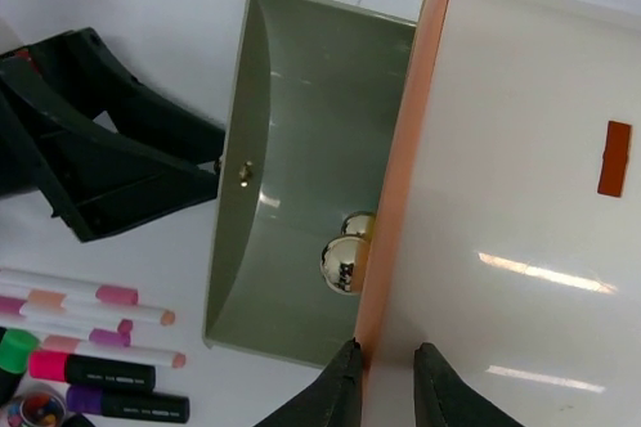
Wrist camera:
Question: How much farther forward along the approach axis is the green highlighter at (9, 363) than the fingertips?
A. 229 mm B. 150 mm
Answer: B.

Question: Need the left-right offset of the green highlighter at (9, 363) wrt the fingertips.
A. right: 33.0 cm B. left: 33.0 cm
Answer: B.

